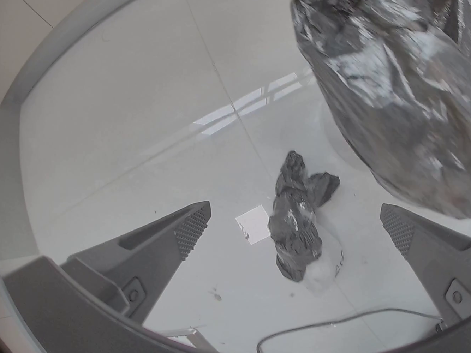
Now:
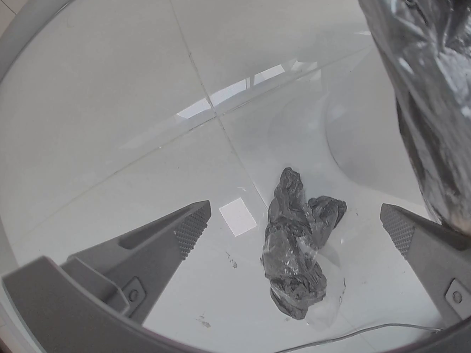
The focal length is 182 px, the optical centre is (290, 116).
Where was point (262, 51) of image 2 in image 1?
[272, 60]
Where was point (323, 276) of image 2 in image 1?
[318, 236]
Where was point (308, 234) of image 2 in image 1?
[306, 200]
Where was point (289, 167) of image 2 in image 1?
[293, 150]
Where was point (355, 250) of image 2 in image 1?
[353, 228]
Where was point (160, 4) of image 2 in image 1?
[187, 24]
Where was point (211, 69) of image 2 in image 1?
[232, 76]
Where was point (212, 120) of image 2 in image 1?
[233, 115]
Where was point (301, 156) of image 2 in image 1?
[304, 143]
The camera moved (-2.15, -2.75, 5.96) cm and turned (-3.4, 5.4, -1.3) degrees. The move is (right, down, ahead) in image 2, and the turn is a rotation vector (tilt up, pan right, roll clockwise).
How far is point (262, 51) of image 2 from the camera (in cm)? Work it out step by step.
Match in image 1: (272, 60)
Lens distortion: small
Corrected for the turn = (272, 60) rotated by (3.4, -5.4, 1.3) degrees = (255, 46)
Parallax in x = 255 - 262 = -7 px, too small to triangulate
Depth ~ 26.9 cm
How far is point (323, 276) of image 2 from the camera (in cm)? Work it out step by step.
Match in image 1: (318, 236)
Lens distortion: too large to triangulate
Depth ~ 15.0 cm
